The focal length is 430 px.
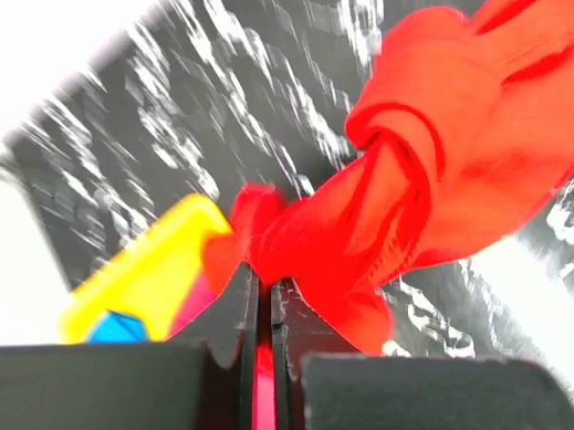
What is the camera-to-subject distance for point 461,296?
443mm

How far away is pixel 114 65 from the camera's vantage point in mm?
596

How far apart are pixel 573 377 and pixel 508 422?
47.5 centimetres

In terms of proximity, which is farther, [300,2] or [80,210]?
[80,210]

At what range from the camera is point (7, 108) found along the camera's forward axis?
590mm

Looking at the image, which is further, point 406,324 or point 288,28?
point 288,28

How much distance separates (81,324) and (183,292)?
12.8cm

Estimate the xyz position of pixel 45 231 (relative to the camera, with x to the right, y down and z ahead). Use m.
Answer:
(-0.342, 0.023, 0.596)

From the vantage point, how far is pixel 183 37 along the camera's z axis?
57.0cm

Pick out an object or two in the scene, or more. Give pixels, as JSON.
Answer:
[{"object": "red cloth", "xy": [449, 145]}]

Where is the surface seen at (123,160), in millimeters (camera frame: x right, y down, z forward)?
(-221, -73, 573)

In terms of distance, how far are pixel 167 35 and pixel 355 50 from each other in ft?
0.847

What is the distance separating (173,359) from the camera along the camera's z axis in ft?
0.109

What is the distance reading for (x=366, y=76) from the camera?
0.496 meters

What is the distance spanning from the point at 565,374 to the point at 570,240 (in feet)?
0.415

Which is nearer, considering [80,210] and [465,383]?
[465,383]

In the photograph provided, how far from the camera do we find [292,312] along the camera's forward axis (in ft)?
0.315

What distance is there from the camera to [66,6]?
0.511m
